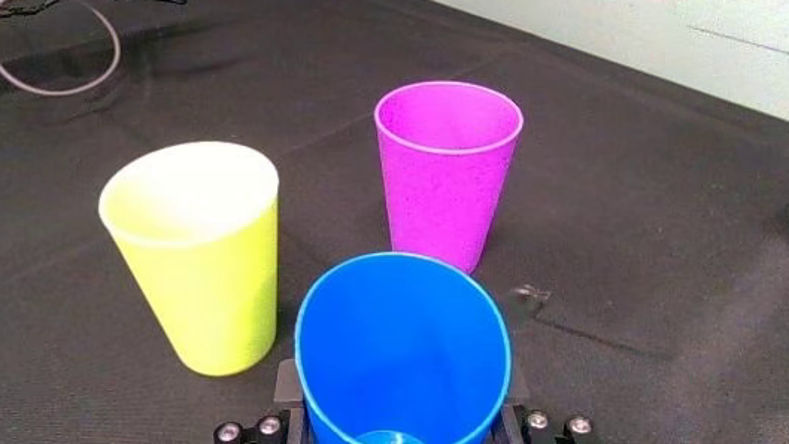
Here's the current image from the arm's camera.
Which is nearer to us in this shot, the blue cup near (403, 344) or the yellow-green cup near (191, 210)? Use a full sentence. The blue cup near (403, 344) and the yellow-green cup near (191, 210) differ in depth, and the closer of them is the blue cup.
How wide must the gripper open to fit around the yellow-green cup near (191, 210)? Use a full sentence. The yellow-green cup near (191, 210) measures 5.3 cm across.
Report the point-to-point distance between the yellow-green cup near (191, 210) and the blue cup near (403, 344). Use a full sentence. The estimated distance from the blue cup near (403, 344) to the yellow-green cup near (191, 210) is 10.9 cm.
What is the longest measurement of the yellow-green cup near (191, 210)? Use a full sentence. Measured end to end, the yellow-green cup near (191, 210) is approximately 9.1 cm.
